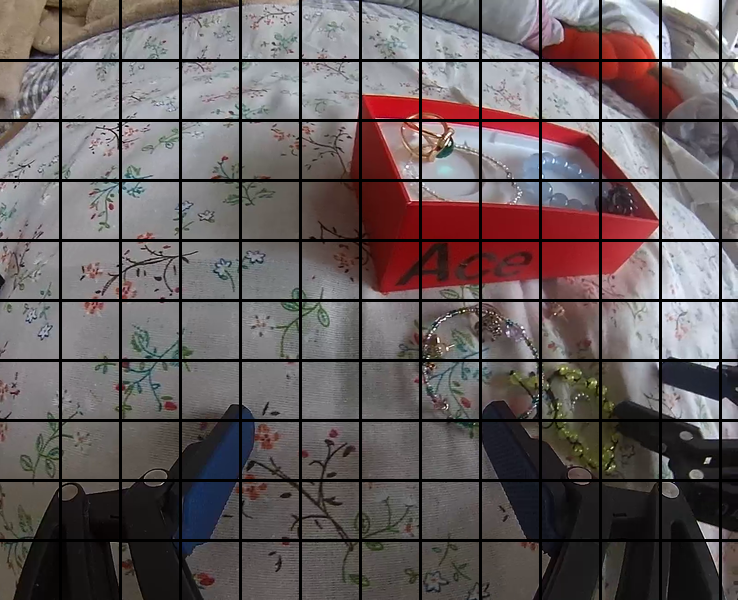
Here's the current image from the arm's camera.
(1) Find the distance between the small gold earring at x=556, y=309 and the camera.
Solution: approximately 17.9cm
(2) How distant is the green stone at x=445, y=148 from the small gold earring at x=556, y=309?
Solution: approximately 11.1cm
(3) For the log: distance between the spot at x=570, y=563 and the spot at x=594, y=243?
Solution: approximately 17.1cm
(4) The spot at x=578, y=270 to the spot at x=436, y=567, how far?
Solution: approximately 18.3cm
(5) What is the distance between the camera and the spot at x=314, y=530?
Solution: approximately 9.9cm
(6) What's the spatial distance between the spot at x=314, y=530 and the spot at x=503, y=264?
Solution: approximately 14.7cm
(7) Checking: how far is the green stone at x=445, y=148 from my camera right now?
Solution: approximately 16.0cm
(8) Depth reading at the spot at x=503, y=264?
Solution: approximately 16.2cm
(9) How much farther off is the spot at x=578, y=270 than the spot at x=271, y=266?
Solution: approximately 3.4cm
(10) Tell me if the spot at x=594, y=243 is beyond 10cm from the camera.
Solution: yes
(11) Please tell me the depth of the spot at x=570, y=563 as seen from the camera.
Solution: approximately 4.2cm
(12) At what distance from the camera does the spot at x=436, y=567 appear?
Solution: approximately 9.7cm
